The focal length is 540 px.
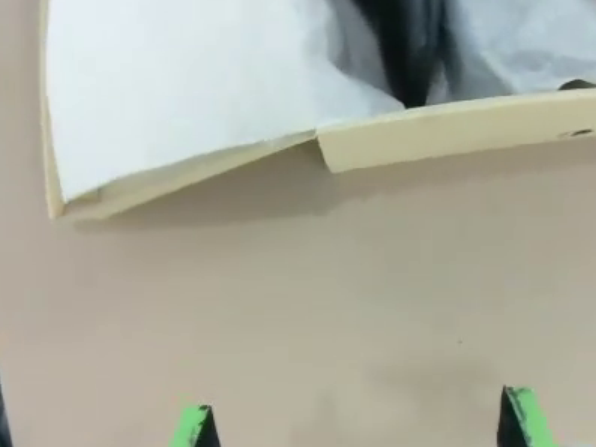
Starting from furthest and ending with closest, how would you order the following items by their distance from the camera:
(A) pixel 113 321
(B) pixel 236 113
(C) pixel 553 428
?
(A) pixel 113 321, (C) pixel 553 428, (B) pixel 236 113

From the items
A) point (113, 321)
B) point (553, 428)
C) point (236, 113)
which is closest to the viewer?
point (236, 113)

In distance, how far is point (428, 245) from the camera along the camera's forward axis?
1.216 feet

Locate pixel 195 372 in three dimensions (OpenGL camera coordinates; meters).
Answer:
(-0.076, -0.109, -0.386)

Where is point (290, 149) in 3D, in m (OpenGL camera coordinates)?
(-0.005, 0.054, -0.389)

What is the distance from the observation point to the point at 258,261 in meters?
0.386

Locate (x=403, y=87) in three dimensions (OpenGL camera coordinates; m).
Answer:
(0.065, 0.085, -0.329)

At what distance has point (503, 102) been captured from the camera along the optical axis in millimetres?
253

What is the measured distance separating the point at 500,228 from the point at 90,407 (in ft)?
1.120

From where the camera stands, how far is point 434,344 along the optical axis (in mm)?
364

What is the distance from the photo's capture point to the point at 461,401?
0.358 meters

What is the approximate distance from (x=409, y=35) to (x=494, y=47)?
0.170ft

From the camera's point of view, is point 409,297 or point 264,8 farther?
point 409,297

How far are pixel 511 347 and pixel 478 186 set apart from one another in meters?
0.116

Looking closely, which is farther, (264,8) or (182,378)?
(182,378)

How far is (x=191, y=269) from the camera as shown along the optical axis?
1.286ft

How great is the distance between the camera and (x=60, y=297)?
15.99 inches

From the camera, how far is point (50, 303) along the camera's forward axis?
40.7 cm

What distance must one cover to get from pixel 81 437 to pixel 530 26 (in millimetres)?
440

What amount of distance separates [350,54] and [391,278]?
0.154 m

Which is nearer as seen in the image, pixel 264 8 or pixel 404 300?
pixel 264 8

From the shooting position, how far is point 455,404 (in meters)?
0.359

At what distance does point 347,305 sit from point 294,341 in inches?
1.78
